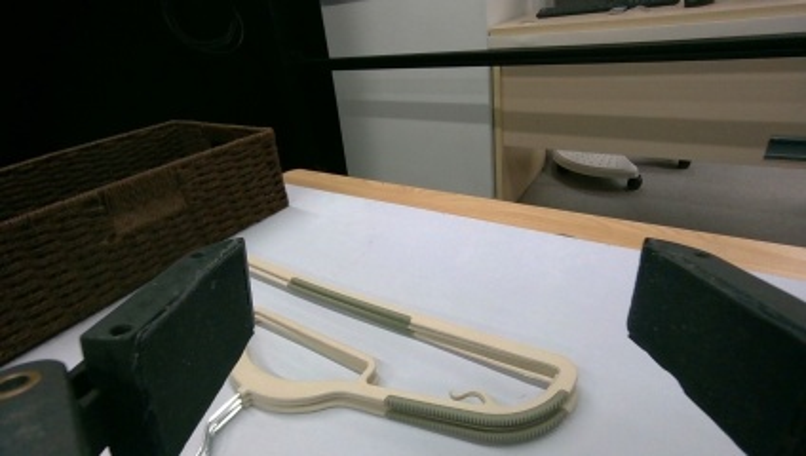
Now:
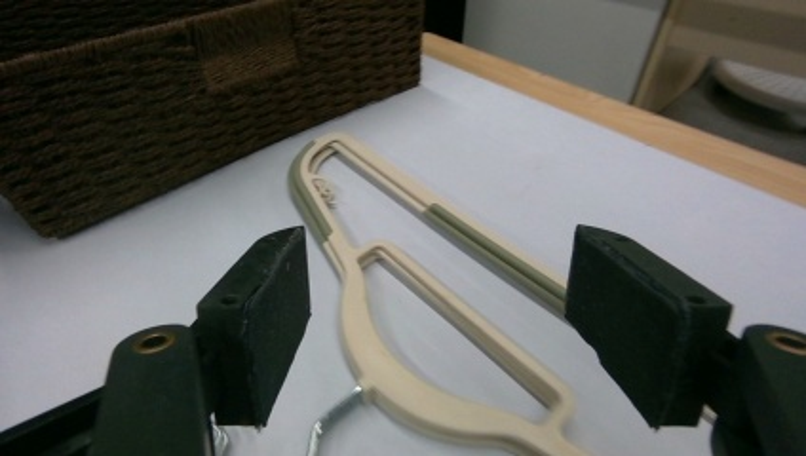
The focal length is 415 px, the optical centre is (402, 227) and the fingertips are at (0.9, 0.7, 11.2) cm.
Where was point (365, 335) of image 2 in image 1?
[243, 365]
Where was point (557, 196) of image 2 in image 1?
[382, 256]
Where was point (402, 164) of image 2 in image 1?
[273, 259]
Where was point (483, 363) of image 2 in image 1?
[323, 361]
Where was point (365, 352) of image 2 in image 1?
[242, 373]
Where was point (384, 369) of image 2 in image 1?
[255, 378]
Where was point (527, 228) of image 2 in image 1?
[360, 280]
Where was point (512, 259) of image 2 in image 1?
[346, 298]
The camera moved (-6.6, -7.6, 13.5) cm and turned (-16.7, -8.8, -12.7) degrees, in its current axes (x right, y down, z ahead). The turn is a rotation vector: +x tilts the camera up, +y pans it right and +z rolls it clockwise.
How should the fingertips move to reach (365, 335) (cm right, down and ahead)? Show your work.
Match in image 1: (243, 365)
Lens distortion: small
Without the rotation = (243, 365) rotated by (16.7, 8.8, 12.7) degrees = (306, 209)
Parallax in y = 209 - 335 = -126 px
Pixels from centre = 209 - 227 = -18 px
Depth = (focal length * move down - pixels from centre * move ahead) / parallax = (415 * (-7.6) - (-18) * 13.5) / (-126) = (-3154 - (-243)) / (-126) = -2911 / (-126) = 23.1 cm
Right of the camera = (x - centre x) * depth / focal length = (365 - 402) * 23.1 / 415 = -2.1 cm
Down from the camera = (y - centre y) * depth / focal length = (335 - 227) * 23.1 / 415 = 6.0 cm
From the fingertips = (right, down, depth) - fingertips = (-2.1, 6.0, 23.1) - (0.9, 0.7, 11.2) = (-3.0, 5.3, 11.9) cm
Between the fingers? no
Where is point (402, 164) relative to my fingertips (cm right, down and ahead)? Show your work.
Match in image 1: (273, 259)
Lens distortion: small
Without the rotation = (273, 259) rotated by (16.7, 8.8, 12.7) degrees = (347, 116)
Parallax in x = 347 - 402 = -55 px
Pixels from centre = 347 - 402 = -55 px
Depth = (focal length * move right - pixels from centre * move ahead) / parallax = (415 * (-6.6) - (-55) * 13.5) / (-55) = (-2739 - (-742.5)) / (-55) = -1996.5 / (-55) = 36.3 cm
Right of the camera = (x - centre x) * depth / focal length = (402 - 402) * 36.3 / 415 = 0.0 cm
Down from the camera = (y - centre y) * depth / focal length = (164 - 227) * 36.3 / 415 = -5.5 cm
From the fingertips = (right, down, depth) - fingertips = (0.0, -5.5, 36.3) - (0.9, 0.7, 11.2) = (-0.9, -6.2, 25.1) cm
Between the fingers? no
